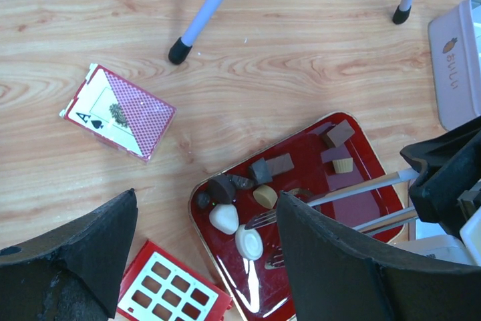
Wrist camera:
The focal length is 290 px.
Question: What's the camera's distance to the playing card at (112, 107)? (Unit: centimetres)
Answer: Looks like 28.3 centimetres.

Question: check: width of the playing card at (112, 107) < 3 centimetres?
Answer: No

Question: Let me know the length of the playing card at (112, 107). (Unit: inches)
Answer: I'd put the playing card at (112, 107) at 3.6 inches.

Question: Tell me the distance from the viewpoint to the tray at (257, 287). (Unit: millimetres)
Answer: It's roughly 307 millimetres from the lens.

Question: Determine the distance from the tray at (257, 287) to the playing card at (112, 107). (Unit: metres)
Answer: roughly 0.239 metres

